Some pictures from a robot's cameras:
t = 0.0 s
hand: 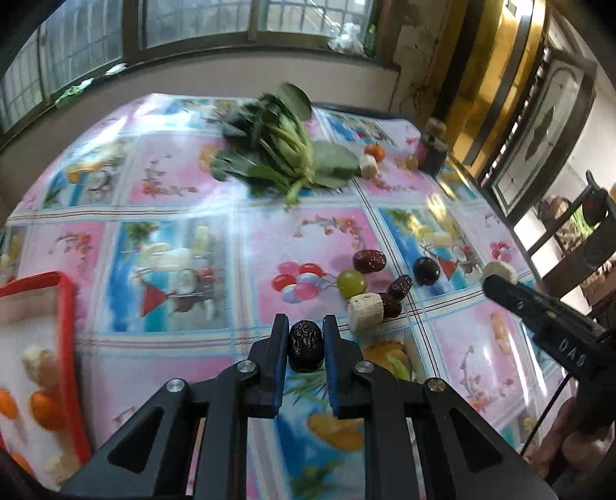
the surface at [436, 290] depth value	203 mm
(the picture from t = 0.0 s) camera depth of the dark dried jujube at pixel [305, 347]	103 mm
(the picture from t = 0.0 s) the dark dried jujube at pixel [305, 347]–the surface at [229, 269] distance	110 mm
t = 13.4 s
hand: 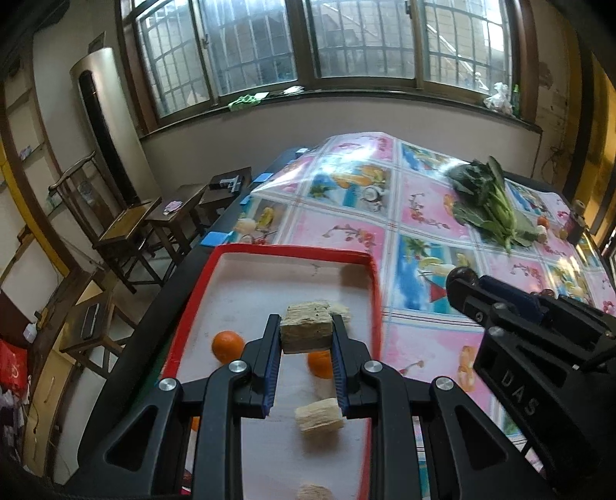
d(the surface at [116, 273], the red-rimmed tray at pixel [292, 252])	1503 mm
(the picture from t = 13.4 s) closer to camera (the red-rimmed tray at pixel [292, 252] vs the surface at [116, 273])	the red-rimmed tray at pixel [292, 252]
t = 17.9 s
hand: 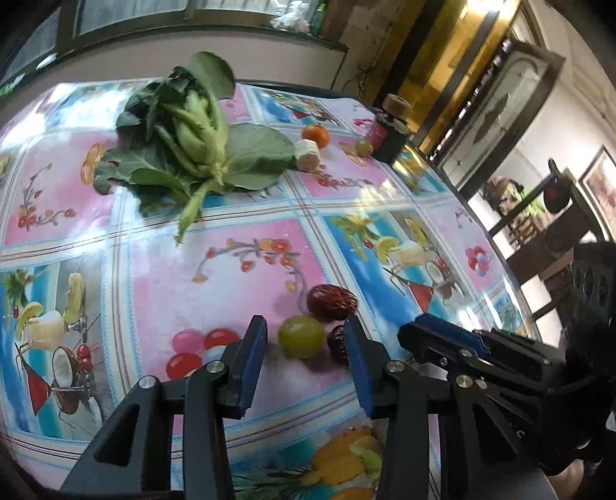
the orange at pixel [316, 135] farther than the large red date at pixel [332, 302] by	101 mm
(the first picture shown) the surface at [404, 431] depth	47 mm
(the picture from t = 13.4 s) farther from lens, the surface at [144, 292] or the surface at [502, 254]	the surface at [144, 292]
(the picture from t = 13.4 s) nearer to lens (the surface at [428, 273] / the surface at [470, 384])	the surface at [470, 384]
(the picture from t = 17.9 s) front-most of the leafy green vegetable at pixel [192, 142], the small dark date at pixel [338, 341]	the small dark date
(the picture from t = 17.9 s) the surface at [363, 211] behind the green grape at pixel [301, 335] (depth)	93 mm
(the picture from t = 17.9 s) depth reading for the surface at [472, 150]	1372 mm
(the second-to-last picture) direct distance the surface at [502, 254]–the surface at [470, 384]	214 mm
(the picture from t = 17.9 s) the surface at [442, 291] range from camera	181 mm
